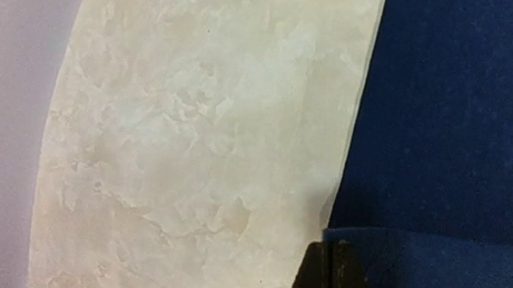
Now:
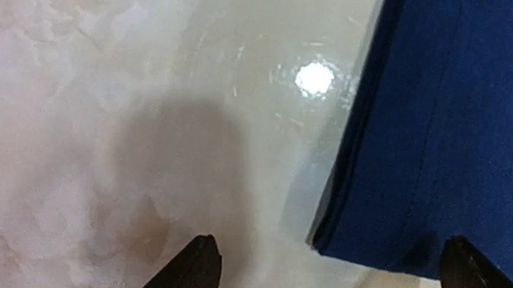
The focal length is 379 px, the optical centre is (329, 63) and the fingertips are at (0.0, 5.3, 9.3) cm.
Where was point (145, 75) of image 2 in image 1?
[235, 134]
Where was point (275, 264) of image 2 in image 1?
[303, 232]
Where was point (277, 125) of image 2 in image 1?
[305, 156]
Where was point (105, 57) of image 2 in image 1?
[213, 127]
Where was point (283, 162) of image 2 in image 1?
[308, 176]
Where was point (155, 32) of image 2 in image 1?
[238, 112]
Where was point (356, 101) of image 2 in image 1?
[348, 141]
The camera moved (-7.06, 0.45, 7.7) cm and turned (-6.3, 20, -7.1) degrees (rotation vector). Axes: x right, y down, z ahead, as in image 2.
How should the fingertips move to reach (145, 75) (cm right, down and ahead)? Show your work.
In image 1: (235, 134)
Lens distortion: too large to triangulate
Estimated depth ≈ 10.2 cm
Right of the camera ≈ -5.4 cm
Down from the camera ≈ 0.4 cm
Offset = (right, down, depth) − fingertips = (-5.4, 0.4, 10.2) − (0.0, 5.3, 9.3) = (-5.4, -4.9, 0.9) cm
Between the fingers? no
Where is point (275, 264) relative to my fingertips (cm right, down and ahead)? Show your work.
In image 1: (303, 232)
Lens distortion: large, but it mostly cancels out here
Without the rotation = (303, 232) rotated by (6.3, -20, 7.1) degrees = (145, 185)
Shift in x = 145 − 275 = -130 px
Pixels from centre = 145 − 329 = -184 px
Depth = (focal length × move right − pixels from centre × move ahead) / shift = (379 × (-7.06) − (-184) × 7.7) / (-130) = (-2675.74 − (-1416.8)) / (-130) = -1258.94 / (-130) = 9.7 cm
Right of the camera ≈ -1.5 cm
Down from the camera ≈ 5.7 cm
Offset = (right, down, depth) − fingertips = (-1.5, 5.7, 9.7) − (0.0, 5.3, 9.3) = (-1.5, 0.4, 0.4) cm
Between the fingers? yes
